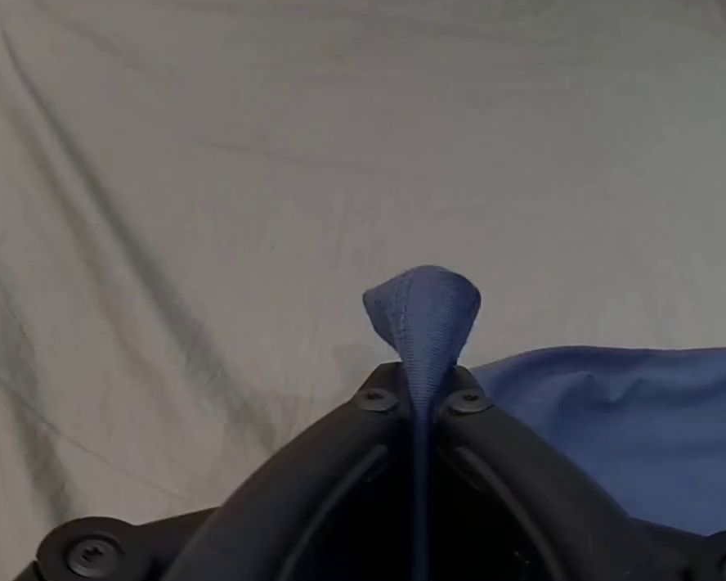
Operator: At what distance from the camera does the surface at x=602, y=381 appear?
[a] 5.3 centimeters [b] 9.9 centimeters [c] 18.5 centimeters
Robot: c
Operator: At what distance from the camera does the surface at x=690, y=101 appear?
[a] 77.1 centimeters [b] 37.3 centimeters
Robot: b
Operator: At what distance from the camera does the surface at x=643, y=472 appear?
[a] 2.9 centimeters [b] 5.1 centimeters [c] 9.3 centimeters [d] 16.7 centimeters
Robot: d
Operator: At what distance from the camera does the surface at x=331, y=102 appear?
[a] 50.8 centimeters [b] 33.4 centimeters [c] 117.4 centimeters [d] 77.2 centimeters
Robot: b
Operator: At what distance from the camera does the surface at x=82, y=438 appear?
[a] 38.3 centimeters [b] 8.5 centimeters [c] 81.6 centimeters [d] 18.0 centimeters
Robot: d
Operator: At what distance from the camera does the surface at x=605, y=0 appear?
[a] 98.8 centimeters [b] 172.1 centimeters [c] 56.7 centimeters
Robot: c
